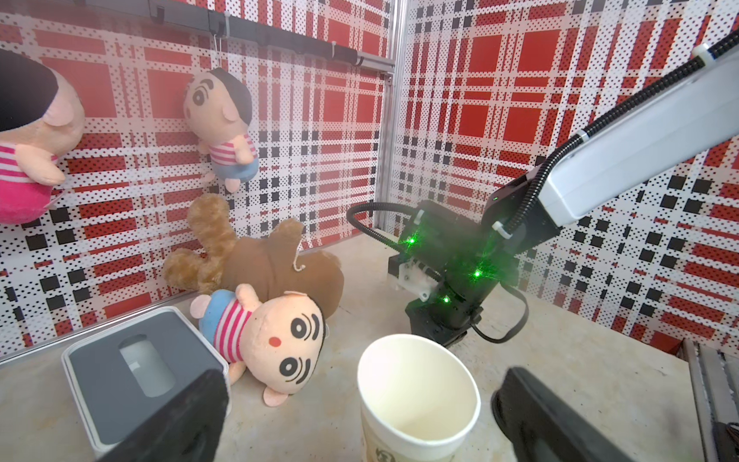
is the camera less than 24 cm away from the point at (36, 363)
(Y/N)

N

